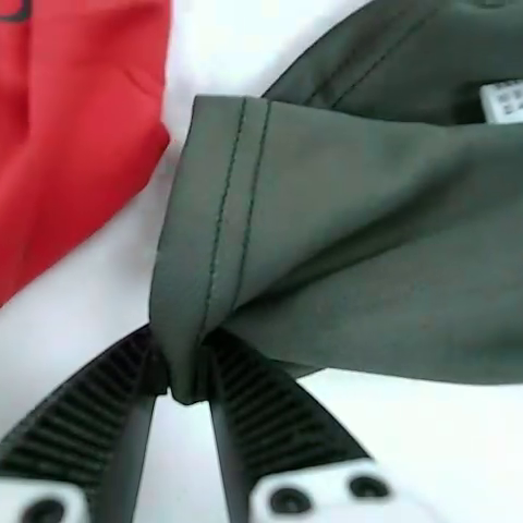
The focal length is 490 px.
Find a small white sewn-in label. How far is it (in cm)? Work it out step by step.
Pixel: (515, 100)
Opposite edges: (518, 79), (520, 123)
Apparent size = √((520 − 518)² + (123 − 79)²) = 44 px
Real size ≈ 1.2 cm
Distance from the camera = focal length × real size ÷ apparent size = 490 × 1.2 ÷ 44 = 13.4 cm
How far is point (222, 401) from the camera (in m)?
0.099
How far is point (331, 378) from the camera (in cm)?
17.1
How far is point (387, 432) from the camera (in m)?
0.172
